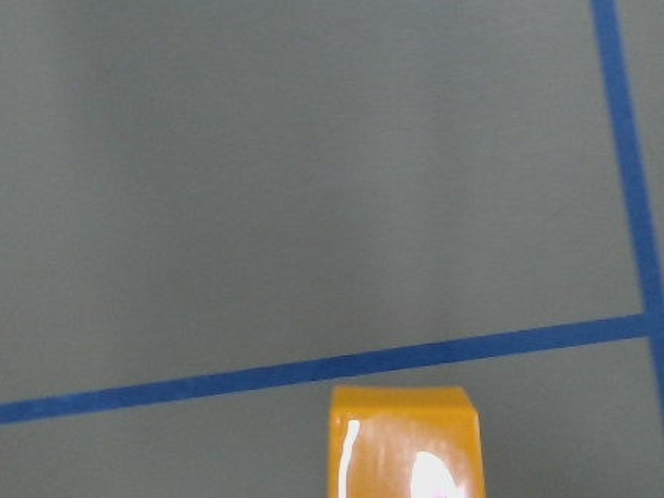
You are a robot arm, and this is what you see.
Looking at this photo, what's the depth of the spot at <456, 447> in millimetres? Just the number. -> 143
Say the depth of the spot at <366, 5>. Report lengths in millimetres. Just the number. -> 301
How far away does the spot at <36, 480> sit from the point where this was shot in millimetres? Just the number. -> 337
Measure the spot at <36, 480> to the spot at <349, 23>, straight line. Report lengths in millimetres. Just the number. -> 258
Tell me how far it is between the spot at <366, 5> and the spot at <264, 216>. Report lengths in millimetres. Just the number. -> 105
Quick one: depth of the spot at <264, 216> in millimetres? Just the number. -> 314
